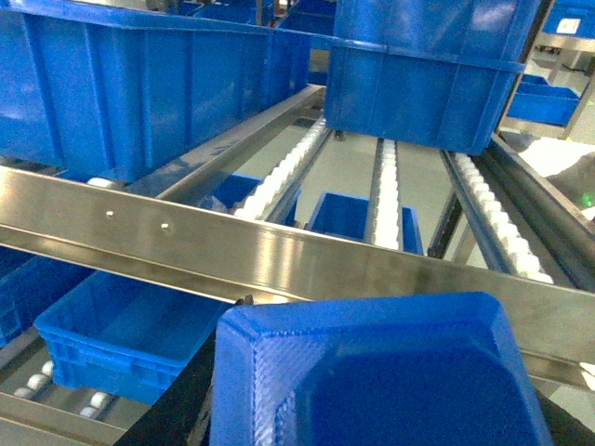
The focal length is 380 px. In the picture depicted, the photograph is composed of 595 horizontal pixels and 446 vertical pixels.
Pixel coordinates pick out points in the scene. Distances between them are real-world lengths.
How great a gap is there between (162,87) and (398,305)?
1.383 feet

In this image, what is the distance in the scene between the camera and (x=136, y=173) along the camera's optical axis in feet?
1.35

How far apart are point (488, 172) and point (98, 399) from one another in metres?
0.89

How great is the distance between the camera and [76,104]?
1.229 ft

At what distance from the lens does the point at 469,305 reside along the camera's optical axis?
6.9 cm

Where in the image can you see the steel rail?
(279,252)

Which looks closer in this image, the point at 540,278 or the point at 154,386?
the point at 540,278

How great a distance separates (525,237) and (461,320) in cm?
52.8

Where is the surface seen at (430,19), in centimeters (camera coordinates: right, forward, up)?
(21.6, 63.6, 36.5)

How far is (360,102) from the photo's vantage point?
724 mm

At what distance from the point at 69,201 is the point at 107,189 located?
0.149 feet

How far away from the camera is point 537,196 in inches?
21.54

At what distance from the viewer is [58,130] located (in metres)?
0.40

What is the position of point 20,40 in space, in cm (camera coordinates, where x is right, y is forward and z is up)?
(-26.6, 35.4, 18.1)

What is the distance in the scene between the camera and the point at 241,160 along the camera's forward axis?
0.55m

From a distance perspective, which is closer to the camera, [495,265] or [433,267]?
[433,267]

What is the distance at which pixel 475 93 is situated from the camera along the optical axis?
66.8 cm

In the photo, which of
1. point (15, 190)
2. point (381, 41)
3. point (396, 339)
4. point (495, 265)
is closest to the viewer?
point (396, 339)
